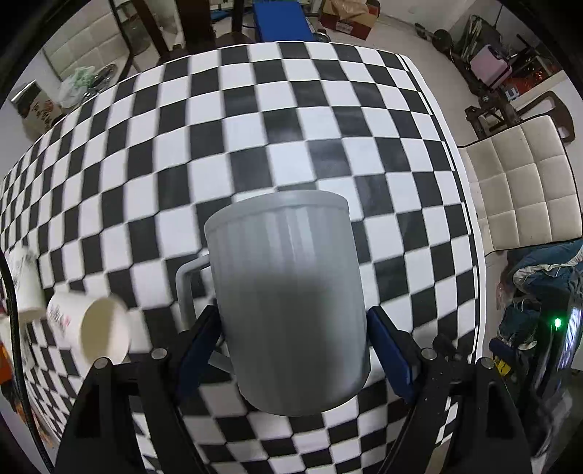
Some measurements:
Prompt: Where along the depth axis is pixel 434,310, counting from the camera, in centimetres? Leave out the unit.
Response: 20.3

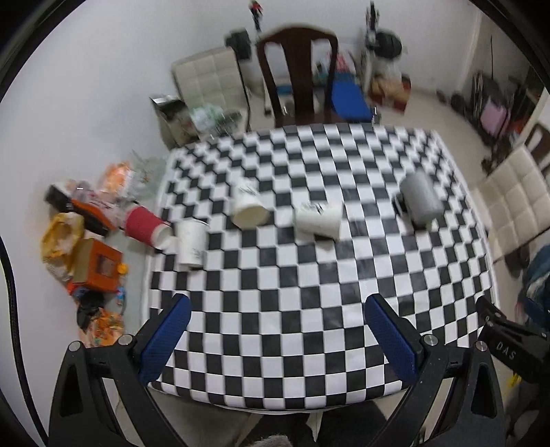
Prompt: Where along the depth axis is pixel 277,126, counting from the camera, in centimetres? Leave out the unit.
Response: 104.5

